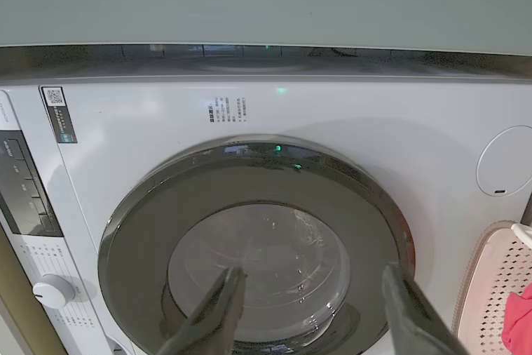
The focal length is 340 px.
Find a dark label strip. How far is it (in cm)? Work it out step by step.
Position in the image: (57, 113)
Edges: (50, 86), (69, 143)
Size in the image = √((69 − 50)² + (143 − 86)²) = 60 px
Actual size ≈ 6.9 cm
Depth = focal length × actual size / size in the image = 340 × 6.9 / 60 = 39.1 cm
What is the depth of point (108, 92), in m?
0.40
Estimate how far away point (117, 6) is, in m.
0.37
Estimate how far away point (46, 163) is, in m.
0.44
